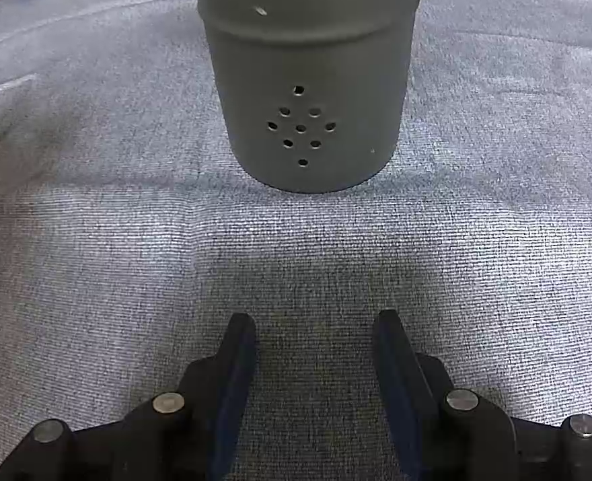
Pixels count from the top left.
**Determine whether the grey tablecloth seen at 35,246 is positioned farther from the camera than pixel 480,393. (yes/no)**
yes

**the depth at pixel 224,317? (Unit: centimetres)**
approx. 13.3 centimeters

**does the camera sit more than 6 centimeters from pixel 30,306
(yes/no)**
yes

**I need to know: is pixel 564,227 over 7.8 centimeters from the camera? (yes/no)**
yes

